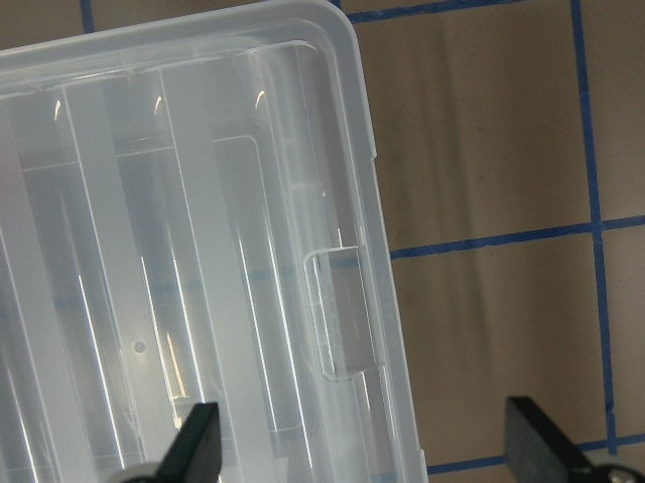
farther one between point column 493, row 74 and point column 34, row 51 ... point column 493, row 74
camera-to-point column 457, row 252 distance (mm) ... 484
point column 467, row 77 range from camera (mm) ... 465
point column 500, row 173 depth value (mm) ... 476
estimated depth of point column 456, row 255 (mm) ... 484
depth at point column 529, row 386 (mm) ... 500
